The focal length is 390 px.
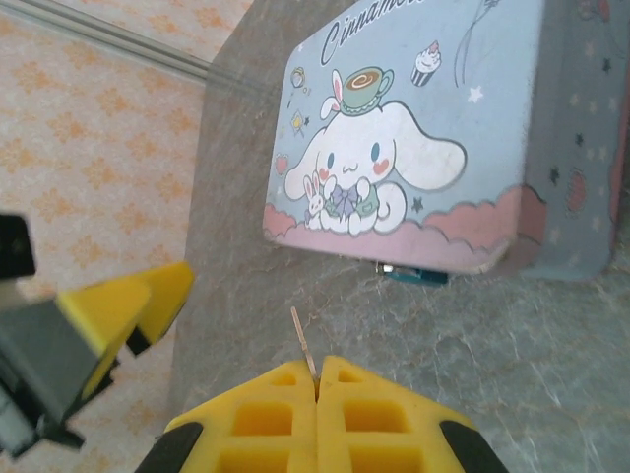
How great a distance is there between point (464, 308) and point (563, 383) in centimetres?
5.6

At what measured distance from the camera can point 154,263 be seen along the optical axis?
2.395 feet

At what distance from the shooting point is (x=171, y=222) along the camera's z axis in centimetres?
75.7

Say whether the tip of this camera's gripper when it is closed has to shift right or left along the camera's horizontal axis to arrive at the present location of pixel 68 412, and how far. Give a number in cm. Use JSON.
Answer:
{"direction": "left", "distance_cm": 11.8}

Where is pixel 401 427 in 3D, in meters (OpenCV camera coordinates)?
(0.015, 0.035, 0.069)

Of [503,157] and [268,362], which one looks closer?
[503,157]

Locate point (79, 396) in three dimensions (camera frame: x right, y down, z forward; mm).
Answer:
(-112, 77, 179)

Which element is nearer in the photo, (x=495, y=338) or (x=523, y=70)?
(x=523, y=70)

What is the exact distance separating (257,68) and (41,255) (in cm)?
47.3

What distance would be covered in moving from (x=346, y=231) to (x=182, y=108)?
73.2 cm

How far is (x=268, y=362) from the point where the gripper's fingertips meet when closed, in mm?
304

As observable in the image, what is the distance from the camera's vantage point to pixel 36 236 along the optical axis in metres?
0.634

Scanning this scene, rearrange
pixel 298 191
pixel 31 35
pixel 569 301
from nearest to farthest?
pixel 569 301 → pixel 298 191 → pixel 31 35

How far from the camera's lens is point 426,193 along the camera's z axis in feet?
0.456

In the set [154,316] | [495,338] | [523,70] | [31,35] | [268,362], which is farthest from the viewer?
[31,35]

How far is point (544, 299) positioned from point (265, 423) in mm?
148

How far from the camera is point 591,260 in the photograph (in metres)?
0.143

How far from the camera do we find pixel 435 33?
14.6 centimetres

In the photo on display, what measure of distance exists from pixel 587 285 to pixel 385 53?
13.0 centimetres

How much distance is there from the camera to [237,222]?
50.2 centimetres

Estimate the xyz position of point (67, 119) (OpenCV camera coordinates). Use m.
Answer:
(-0.447, -0.201, 0.677)

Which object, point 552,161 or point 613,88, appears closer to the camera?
point 552,161

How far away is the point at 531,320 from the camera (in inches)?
6.86

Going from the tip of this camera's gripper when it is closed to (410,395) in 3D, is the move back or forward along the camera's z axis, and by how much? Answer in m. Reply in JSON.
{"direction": "back", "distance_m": 0.021}

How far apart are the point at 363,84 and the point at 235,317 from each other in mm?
352

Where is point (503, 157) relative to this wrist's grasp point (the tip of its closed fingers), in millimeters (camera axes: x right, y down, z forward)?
(55, -58, 22)

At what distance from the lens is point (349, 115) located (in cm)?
18.7
